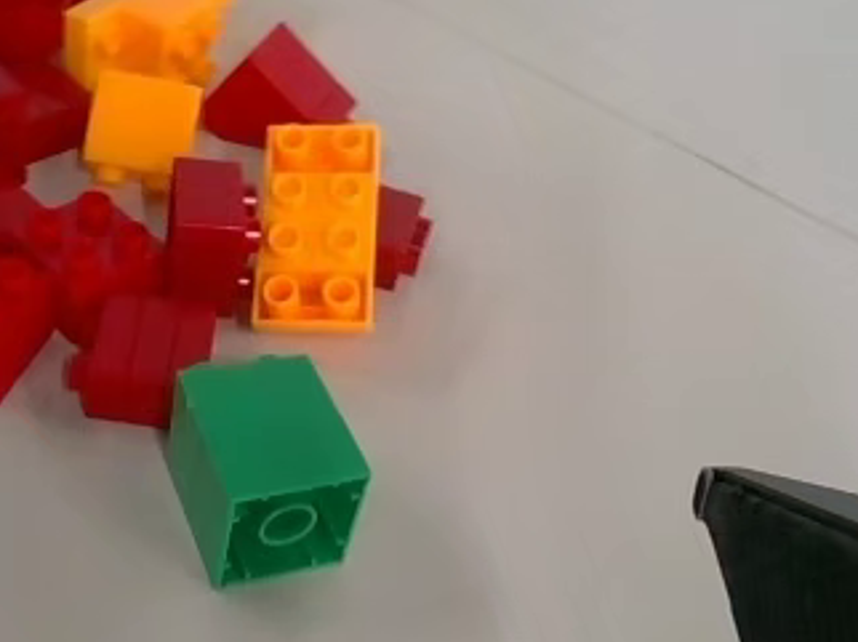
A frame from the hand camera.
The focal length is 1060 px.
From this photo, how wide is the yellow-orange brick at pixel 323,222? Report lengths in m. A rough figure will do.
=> 0.03 metres or so.
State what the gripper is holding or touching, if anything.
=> The visible part of the gripper doesn't appear to be holding or touching anything.
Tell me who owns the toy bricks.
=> I can't tell who owns them from the photo.
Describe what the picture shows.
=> Red, yellow-orange and green toy building bricks lie on a pale surface, with part of a dark gripper visible at the lower right.
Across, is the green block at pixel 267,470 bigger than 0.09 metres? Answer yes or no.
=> no
